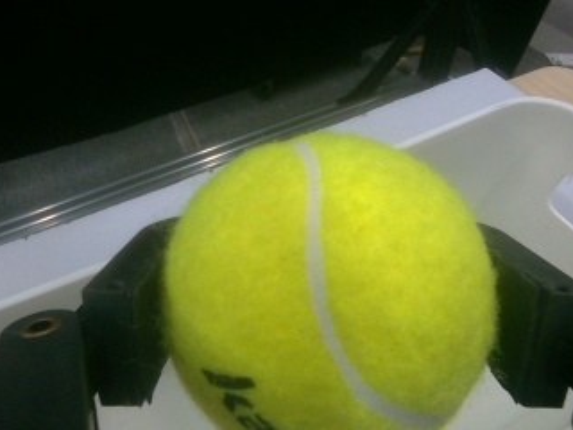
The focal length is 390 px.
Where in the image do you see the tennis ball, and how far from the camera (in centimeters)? (328, 289), 5.9cm
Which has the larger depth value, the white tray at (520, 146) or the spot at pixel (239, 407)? The white tray at (520, 146).
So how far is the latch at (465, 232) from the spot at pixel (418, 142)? Not in view.
